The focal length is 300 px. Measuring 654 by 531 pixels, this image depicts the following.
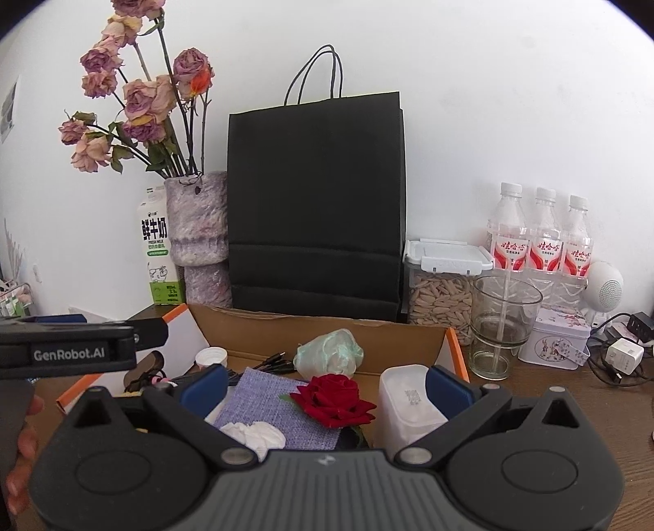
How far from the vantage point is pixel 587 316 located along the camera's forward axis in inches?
14.32

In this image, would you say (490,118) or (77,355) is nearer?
(77,355)

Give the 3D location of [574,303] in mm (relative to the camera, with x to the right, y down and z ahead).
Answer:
(390, 13, 363)

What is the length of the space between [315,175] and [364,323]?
197 millimetres

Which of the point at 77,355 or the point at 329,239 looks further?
the point at 329,239

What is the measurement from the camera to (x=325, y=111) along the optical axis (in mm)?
337

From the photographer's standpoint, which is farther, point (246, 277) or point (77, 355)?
point (246, 277)

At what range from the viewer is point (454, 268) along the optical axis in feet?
1.14

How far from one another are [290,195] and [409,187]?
0.609 feet

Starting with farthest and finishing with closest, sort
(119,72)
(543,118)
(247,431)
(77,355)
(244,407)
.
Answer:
(119,72), (543,118), (244,407), (247,431), (77,355)

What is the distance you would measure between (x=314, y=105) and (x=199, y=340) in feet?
1.13

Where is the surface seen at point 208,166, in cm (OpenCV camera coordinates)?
(-23.1, -24.7, 51.9)

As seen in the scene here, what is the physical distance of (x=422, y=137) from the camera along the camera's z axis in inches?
15.83

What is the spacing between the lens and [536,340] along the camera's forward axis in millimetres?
327

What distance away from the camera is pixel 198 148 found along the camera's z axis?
1.482ft

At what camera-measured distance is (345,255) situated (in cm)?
39.0

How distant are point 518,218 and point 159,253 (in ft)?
1.99

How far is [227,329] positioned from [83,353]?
0.870 feet

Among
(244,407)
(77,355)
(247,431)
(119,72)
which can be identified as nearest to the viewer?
(77,355)

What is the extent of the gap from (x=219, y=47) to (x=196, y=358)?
1.869 feet

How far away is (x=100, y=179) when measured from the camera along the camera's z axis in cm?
62.5

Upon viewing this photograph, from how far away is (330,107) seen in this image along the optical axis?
33.3cm

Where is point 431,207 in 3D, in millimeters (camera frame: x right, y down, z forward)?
(160, -136, 439)
